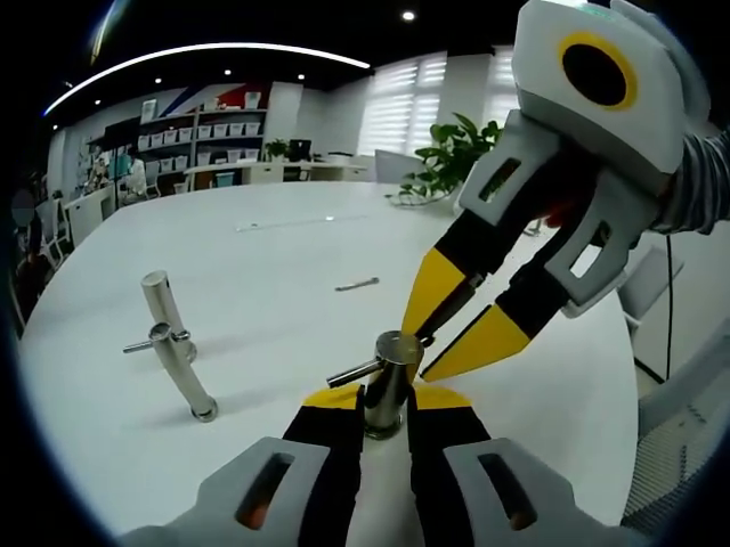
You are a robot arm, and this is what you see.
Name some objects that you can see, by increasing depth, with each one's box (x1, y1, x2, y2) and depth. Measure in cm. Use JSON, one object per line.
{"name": "green potted plant", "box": [398, 113, 502, 205], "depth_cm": 69.3}
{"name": "white chair", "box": [375, 149, 424, 185], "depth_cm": 130.7}
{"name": "green potted plant", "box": [265, 139, 289, 161], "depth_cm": 263.9}
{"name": "white window blind", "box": [358, 52, 446, 155], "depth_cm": 305.0}
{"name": "white storage bin", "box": [245, 122, 261, 137], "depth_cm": 360.5}

